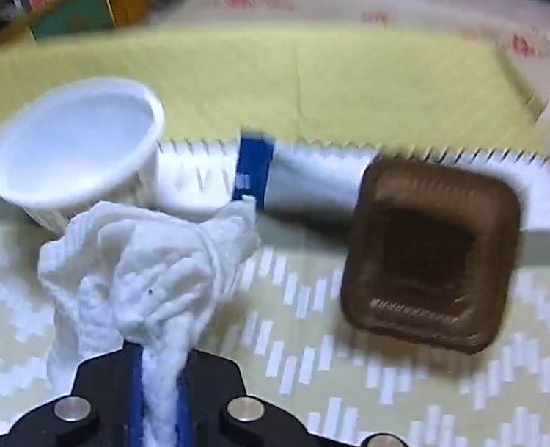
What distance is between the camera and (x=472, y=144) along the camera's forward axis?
0.829 ft

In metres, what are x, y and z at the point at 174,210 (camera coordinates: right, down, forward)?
(-0.053, -0.007, 0.235)

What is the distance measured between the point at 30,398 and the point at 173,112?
0.199 meters

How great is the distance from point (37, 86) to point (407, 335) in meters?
0.322

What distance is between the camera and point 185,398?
0.298 feet

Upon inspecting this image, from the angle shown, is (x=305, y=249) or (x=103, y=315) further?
(x=305, y=249)

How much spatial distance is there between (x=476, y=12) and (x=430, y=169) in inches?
74.61

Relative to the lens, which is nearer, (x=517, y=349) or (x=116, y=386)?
(x=116, y=386)

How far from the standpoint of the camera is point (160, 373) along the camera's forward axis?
0.342 feet

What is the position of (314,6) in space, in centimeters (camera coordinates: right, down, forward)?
(20.1, -87.0, 169.3)

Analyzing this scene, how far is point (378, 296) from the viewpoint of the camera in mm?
175

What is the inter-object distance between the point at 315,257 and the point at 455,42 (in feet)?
0.695

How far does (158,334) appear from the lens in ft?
0.372

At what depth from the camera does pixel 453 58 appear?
0.294 m

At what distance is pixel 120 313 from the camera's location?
4.47 inches

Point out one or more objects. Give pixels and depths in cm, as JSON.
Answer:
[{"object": "noodle cup", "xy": [80, 148], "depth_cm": 23.0}]

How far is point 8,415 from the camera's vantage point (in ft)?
0.523

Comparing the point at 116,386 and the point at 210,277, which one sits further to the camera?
the point at 210,277
